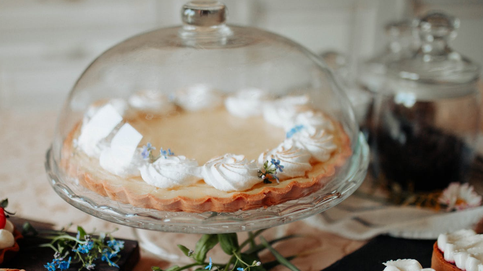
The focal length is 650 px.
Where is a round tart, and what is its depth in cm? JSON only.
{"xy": [211, 159], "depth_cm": 59.0}
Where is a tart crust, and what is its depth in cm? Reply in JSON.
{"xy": [199, 190], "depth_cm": 56.3}
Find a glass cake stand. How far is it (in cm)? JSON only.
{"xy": [212, 219], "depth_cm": 54.3}
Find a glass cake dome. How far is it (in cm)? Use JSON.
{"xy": [205, 129], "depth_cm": 67.2}
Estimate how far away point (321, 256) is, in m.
0.624
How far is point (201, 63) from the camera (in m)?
0.679
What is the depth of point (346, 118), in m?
0.687
